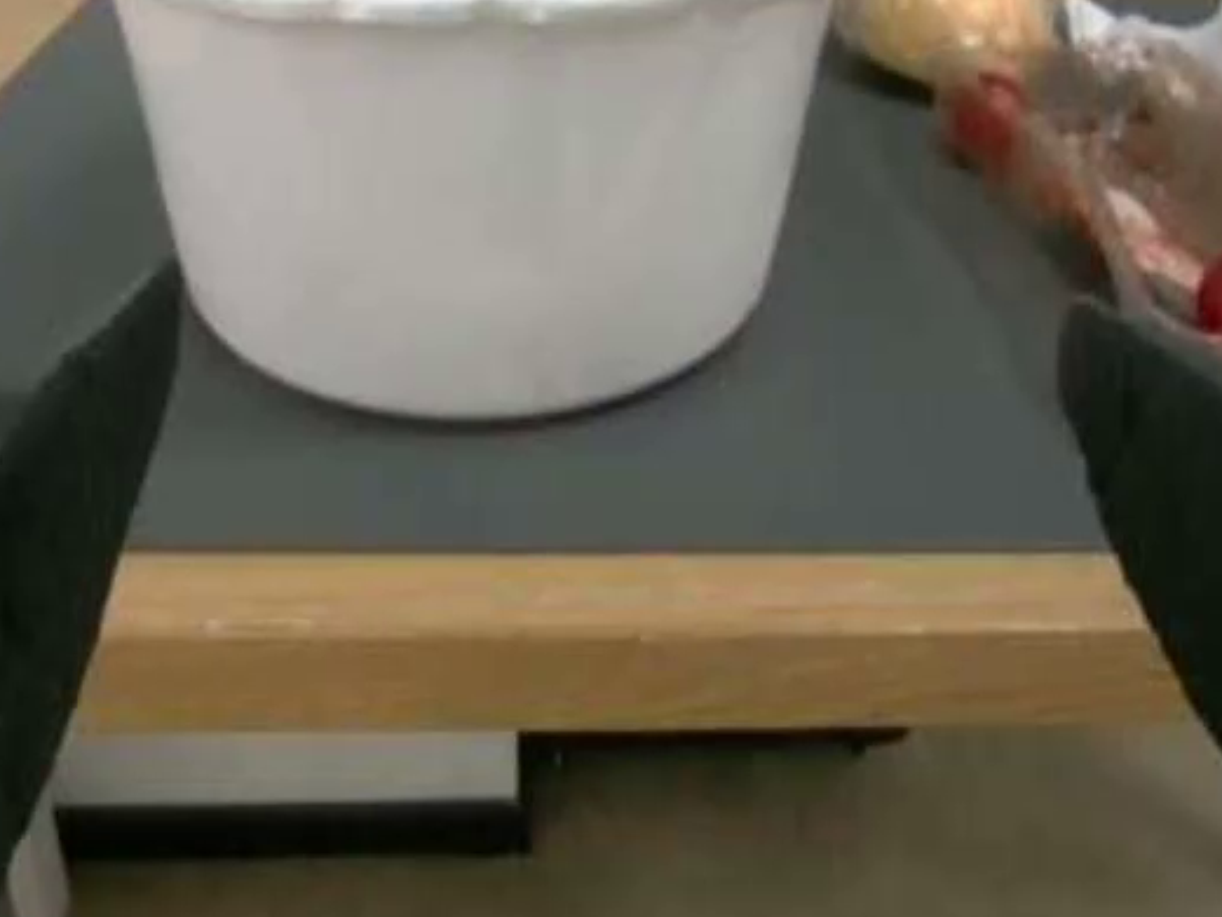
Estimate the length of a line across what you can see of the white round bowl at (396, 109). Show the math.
Physical span ≈ 17.6 cm
Edge pixels: (144, 109), (803, 109)
Span in pixels = 803 − 144 = 659 px
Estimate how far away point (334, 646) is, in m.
0.272
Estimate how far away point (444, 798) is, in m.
1.242
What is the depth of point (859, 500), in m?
0.294
